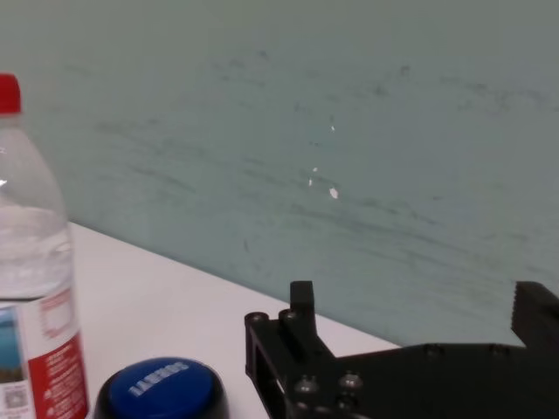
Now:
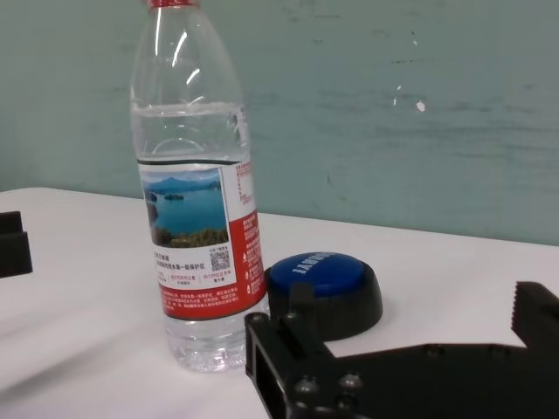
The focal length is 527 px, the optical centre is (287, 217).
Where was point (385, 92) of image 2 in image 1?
[302, 171]
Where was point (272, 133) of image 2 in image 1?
[197, 187]
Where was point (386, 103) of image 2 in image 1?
[302, 182]
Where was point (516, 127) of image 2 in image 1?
[420, 235]
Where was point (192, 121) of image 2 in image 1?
out of view
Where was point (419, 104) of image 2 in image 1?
[332, 190]
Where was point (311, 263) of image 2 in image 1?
[153, 380]
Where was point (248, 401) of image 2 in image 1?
out of view
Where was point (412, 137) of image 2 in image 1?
[324, 222]
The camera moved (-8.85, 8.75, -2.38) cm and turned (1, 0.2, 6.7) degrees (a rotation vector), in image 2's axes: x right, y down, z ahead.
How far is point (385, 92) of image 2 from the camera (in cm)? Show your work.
Same point in image 1: (302, 171)
Lens distortion: small
Corrected for the turn = (302, 171) rotated by (-1, -0.2, -6.7) degrees = (295, 179)
Parallax in x = 295 - 385 = -90 px
Pixels from centre = 295 - 287 = 8 px
Depth = (focal length · move right - pixels from centre · move ahead) / parallax = (527 · (-8.85) - 8 · (-2.38)) / (-90) = (-4663.95 - (-19.04)) / (-90) = -4644.91 / (-90) = 51.6 cm
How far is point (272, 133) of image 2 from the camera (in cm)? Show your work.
Same point in image 1: (197, 187)
Lens distortion: small
Corrected for the turn = (197, 187) rotated by (-1, -0.2, -6.7) degrees = (193, 207)
Parallax in x = 193 - 272 = -79 px
Pixels from centre = 193 - 287 = -94 px
Depth = (focal length · move right - pixels from centre · move ahead) / parallax = (527 · (-8.85) - (-94) · (-2.38)) / (-79) = (-4663.95 - 223.72) / (-79) = -4887.67 / (-79) = 61.9 cm
